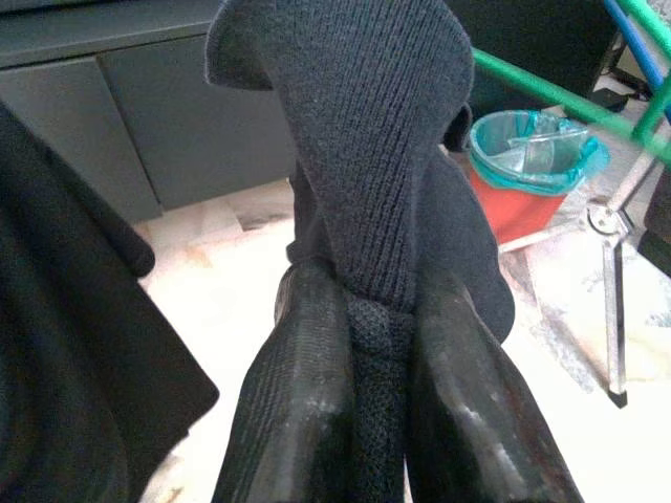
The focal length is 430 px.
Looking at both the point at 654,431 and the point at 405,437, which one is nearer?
the point at 405,437

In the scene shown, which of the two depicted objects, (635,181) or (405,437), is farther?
(635,181)

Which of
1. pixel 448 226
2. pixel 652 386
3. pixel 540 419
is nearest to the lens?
pixel 540 419

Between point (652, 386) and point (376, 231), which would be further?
point (652, 386)

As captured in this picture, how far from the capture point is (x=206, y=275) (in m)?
1.007

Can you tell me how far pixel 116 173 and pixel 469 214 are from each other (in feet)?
2.656

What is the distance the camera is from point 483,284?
134 mm

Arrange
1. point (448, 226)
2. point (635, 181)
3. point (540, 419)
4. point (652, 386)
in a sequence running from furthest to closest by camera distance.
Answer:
1. point (652, 386)
2. point (635, 181)
3. point (448, 226)
4. point (540, 419)

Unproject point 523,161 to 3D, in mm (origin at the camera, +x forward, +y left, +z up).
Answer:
(886, -389, 184)

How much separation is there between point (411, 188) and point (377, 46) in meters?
0.025

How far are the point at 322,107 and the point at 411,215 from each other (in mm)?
24

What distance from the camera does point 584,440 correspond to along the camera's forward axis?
2.519 ft

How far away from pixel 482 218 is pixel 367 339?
77 mm

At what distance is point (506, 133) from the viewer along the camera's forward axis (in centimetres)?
100.5

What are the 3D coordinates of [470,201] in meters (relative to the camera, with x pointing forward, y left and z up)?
(0.127, -0.040, 0.014)

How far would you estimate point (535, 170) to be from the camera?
0.876 meters

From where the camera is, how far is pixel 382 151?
73 millimetres

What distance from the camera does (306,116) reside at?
0.076m

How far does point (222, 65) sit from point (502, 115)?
39.50 inches

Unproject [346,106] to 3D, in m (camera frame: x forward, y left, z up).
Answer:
(0.072, -0.001, 0.024)

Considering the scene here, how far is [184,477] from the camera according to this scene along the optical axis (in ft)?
2.384

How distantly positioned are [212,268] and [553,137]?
802 mm

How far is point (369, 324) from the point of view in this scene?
2.80 inches
